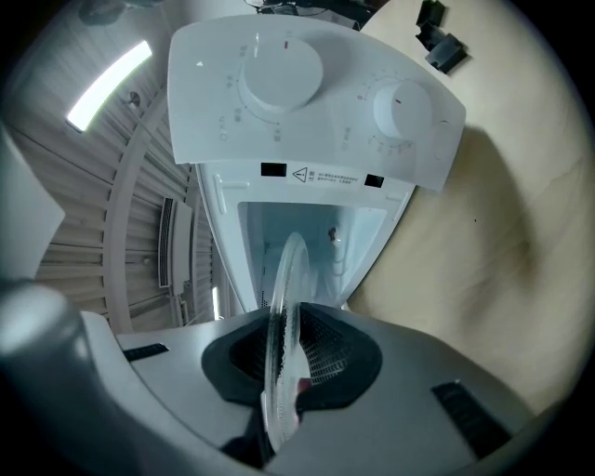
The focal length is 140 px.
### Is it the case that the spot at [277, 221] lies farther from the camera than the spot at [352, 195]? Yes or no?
yes

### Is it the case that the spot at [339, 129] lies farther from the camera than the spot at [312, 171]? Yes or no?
no

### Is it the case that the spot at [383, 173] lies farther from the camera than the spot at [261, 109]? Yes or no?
yes

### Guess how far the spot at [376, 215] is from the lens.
The depth is 18.4 centimetres.

